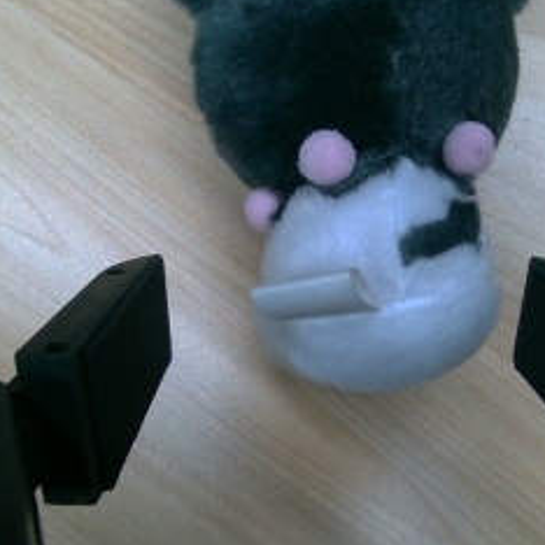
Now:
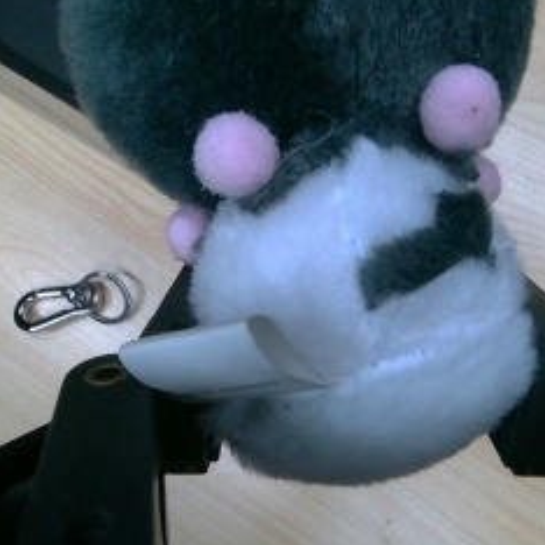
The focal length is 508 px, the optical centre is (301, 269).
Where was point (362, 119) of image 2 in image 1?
moved
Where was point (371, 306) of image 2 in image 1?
moved
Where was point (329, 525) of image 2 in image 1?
[191, 429]
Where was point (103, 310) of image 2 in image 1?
out of view
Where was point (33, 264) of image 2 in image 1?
out of view
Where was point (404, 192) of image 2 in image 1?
moved
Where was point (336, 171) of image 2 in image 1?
moved
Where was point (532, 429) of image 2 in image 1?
on the gripper
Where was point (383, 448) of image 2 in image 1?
moved
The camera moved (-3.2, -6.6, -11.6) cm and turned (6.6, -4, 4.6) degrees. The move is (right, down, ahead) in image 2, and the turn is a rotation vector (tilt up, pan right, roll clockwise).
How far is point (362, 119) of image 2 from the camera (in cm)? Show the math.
Match in image 1: it moved, so can't triangulate
Depth ≈ 6.5 cm
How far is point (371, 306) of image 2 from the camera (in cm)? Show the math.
Match in image 1: it moved, so can't triangulate
Depth ≈ 6.2 cm
